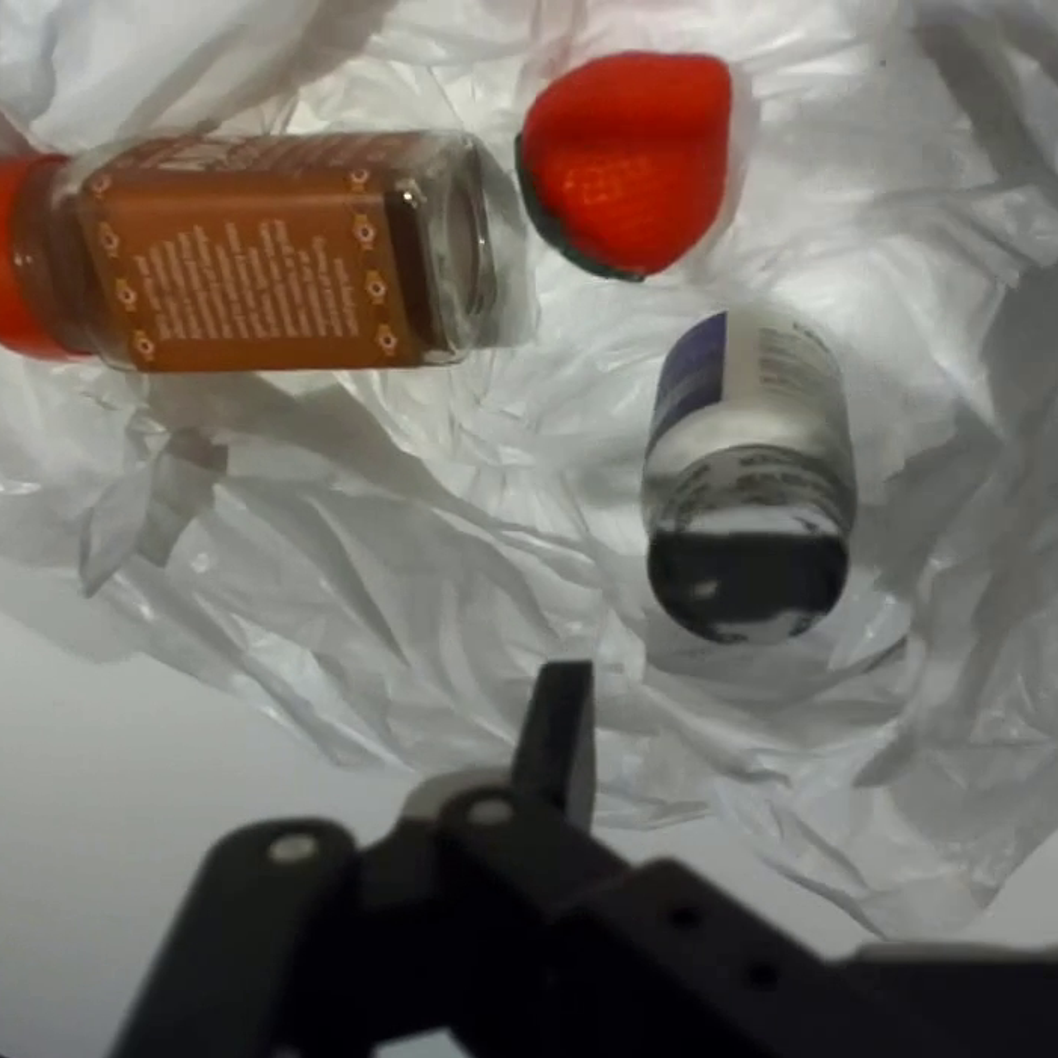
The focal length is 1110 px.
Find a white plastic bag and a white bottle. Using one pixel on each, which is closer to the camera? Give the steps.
White plastic bag: pixel (1052, 175), depth ~ 23.1 cm
White bottle: pixel (750, 455), depth ~ 20.7 cm
Depths: 20.7 < 23.1
Answer: white bottle
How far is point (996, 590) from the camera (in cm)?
25.4
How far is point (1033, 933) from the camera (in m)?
0.40
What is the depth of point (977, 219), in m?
0.24
